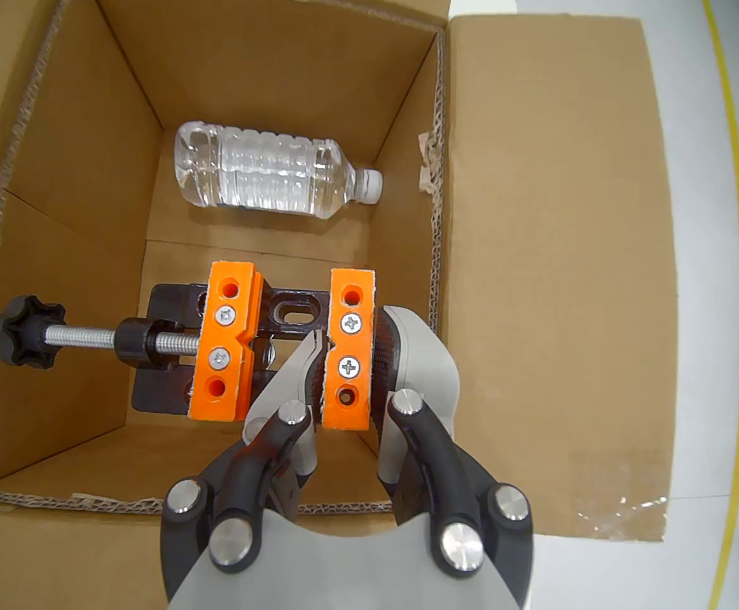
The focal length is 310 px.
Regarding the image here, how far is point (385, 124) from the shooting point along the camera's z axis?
11.45 inches

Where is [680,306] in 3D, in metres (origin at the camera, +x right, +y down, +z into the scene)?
(1.277, 0.009, 1.284)

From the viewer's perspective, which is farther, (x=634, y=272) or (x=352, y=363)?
(x=634, y=272)

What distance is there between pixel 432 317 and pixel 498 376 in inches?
1.82

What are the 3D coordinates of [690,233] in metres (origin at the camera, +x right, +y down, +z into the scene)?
(1.380, -0.303, 1.335)

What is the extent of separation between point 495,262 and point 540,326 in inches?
1.58

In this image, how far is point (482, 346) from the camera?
0.166 meters

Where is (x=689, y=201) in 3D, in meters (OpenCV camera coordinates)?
(1.394, -0.449, 1.350)

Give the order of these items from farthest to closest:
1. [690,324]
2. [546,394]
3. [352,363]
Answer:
1. [690,324]
2. [546,394]
3. [352,363]

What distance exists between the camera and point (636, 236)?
16.7 cm

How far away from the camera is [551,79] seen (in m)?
0.185

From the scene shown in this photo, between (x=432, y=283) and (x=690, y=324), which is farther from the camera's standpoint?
(x=690, y=324)

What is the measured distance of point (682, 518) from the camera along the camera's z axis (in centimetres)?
115.8

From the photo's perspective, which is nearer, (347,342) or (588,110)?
(347,342)

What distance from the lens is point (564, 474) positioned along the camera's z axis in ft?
0.519

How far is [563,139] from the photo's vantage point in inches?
7.05

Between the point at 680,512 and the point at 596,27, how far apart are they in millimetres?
1756

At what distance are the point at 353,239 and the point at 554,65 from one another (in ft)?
0.696

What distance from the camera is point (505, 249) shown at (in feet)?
0.567

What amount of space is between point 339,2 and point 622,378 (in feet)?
0.888

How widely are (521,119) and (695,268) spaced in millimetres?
1721

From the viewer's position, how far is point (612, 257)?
0.167 m

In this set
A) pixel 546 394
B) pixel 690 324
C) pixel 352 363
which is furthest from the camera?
pixel 690 324
